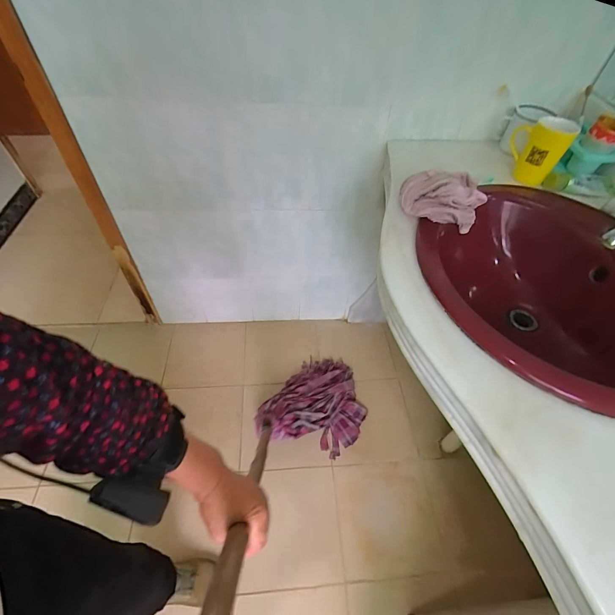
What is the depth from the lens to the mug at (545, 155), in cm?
75.3
